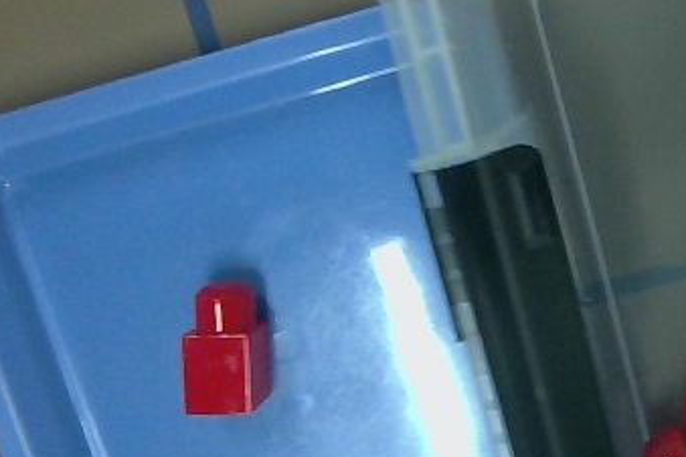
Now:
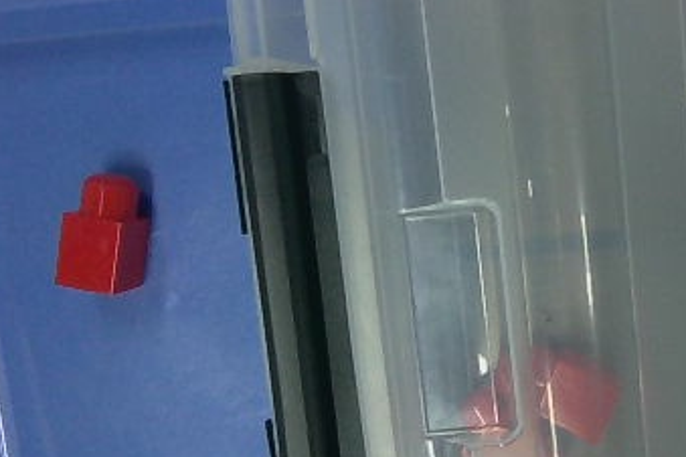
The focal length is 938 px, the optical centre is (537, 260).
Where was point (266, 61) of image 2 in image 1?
[472, 145]
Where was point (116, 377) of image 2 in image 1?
out of view
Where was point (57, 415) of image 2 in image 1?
out of view
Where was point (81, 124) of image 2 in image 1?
[173, 233]
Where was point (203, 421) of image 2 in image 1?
out of view
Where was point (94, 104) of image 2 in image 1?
[182, 209]
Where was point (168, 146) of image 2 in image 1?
[273, 239]
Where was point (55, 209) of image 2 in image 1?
[160, 330]
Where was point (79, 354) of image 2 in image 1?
out of view
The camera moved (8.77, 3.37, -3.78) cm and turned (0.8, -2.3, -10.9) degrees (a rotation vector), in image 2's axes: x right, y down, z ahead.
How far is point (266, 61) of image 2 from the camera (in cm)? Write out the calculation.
Same point in image 1: (472, 145)
Lens distortion: small
With the camera's turn undone = (472, 145) rotated by (-0.8, 2.3, 10.9) degrees = (531, 152)
Shift in x = 531 - 266 = 265 px
Pixels from centre = 531 - 537 = -6 px
Depth = (focal length * move right - pixels from centre * move ahead) / shift = (938 * 8.77 - (-6) * (-3.78)) / 265 = (8226.26 - 22.68) / 265 = 8203.58 / 265 = 31.0 cm
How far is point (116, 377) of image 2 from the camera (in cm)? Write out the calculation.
Same point in image 1: out of view, so can't triangulate
Depth ~ 50.5 cm
